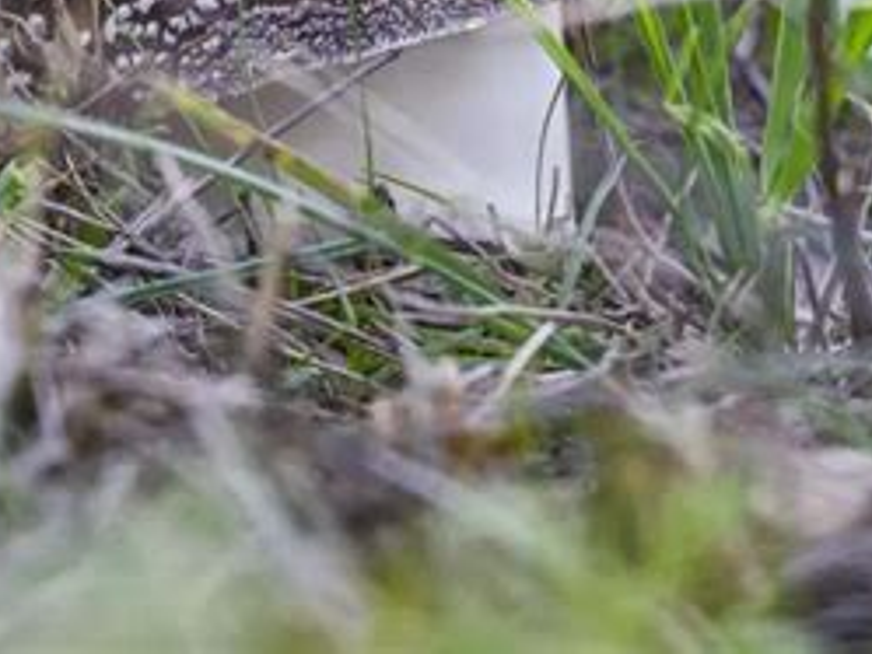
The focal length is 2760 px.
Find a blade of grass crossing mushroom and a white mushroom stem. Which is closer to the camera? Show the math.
Blade of grass crossing mushroom: at (705, 12), depth ≈ 26.8 cm
White mushroom stem: at (450, 131), depth ≈ 30.9 cm
Comparison: 26.8 < 30.9
Closer: blade of grass crossing mushroom
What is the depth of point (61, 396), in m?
0.203
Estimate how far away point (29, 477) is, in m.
0.195
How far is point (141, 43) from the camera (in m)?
0.282
